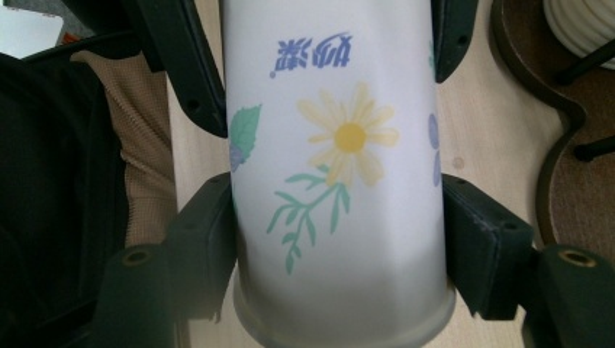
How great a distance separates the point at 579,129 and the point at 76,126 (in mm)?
327

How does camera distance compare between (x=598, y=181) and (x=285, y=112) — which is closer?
(x=285, y=112)

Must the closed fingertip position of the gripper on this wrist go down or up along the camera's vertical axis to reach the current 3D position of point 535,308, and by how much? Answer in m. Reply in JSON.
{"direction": "down", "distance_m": 0.018}

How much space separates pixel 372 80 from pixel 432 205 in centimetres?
2.8

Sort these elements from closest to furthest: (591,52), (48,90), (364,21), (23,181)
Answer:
(364,21) < (591,52) < (23,181) < (48,90)

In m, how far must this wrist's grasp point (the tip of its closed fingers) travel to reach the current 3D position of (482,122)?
0.10

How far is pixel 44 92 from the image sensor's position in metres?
0.25

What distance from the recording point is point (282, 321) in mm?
62

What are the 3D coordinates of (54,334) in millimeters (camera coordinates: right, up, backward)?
(-165, -105, -204)

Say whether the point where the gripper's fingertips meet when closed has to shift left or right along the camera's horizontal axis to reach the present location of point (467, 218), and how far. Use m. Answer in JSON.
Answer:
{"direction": "right", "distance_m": 0.026}

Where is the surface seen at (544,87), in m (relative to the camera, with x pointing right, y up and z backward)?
(0.117, 0.042, -0.153)

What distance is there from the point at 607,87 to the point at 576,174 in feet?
0.15

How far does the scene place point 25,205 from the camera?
20.5 centimetres

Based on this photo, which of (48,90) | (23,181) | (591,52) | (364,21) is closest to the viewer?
(364,21)

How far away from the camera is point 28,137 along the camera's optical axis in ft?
0.72

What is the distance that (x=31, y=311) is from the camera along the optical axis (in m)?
0.20

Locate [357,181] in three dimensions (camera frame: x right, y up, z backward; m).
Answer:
(0.009, -0.002, -0.056)

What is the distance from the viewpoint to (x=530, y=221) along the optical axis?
15.2cm

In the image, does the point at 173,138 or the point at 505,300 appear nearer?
the point at 505,300

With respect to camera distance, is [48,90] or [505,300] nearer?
[505,300]

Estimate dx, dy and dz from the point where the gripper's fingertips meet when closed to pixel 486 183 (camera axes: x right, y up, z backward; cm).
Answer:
(8.1, 0.2, -4.5)

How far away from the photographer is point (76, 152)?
9.55 inches

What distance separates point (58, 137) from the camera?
9.37 inches

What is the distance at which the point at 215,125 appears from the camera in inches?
3.12

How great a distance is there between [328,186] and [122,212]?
0.24 metres

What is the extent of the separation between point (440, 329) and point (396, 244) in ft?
0.07

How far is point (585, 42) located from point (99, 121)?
31.6 cm
